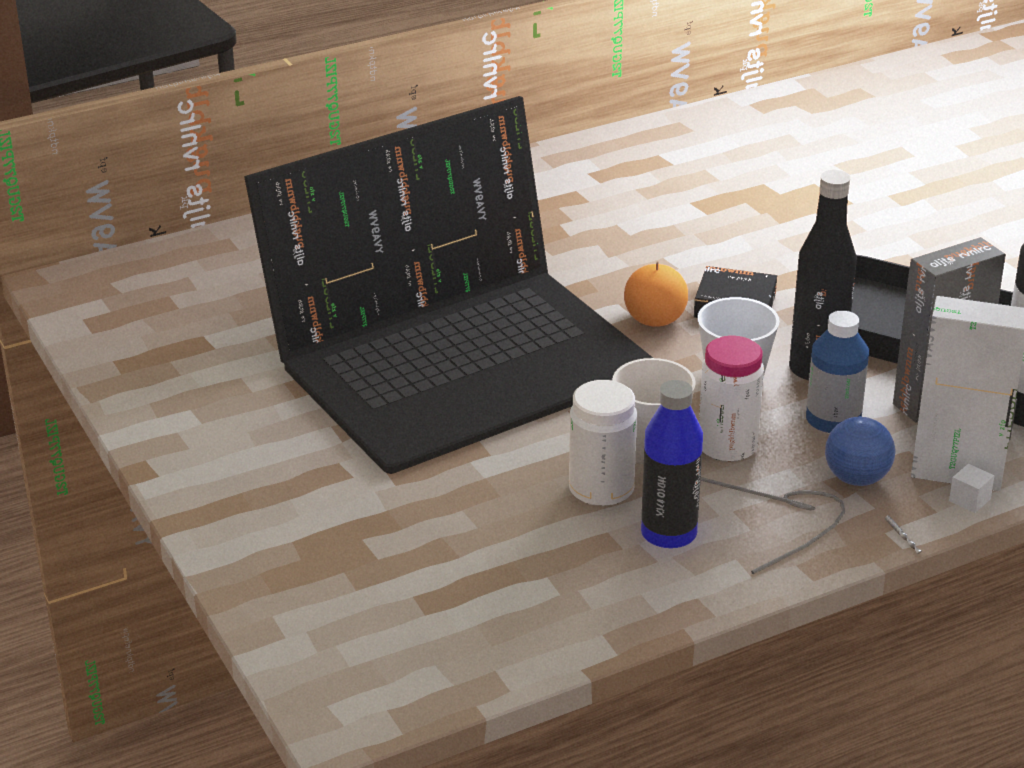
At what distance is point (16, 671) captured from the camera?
2.881 m

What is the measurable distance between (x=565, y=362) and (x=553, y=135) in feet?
1.759

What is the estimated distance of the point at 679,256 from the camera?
2379mm

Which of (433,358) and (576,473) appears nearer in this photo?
(576,473)

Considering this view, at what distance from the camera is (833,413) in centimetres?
207.5

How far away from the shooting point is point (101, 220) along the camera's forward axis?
7.789 ft

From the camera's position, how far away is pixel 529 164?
7.476 ft

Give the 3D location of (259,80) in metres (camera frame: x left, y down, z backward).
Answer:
(0.295, -0.354, -2.378)

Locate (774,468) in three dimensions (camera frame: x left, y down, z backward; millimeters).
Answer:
(-263, 85, -2040)

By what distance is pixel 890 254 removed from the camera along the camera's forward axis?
238.1cm

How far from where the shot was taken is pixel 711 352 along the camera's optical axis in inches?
78.67

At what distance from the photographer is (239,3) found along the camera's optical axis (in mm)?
4758

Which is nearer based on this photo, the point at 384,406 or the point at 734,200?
the point at 384,406

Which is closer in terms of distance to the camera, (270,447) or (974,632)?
(270,447)

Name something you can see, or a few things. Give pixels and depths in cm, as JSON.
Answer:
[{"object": "box", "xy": [968, 389], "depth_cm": 195.2}, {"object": "ball", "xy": [860, 451], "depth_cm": 197.2}]

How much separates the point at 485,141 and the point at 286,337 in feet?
1.018

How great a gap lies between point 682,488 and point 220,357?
0.581 meters

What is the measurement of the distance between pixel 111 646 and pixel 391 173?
875 millimetres
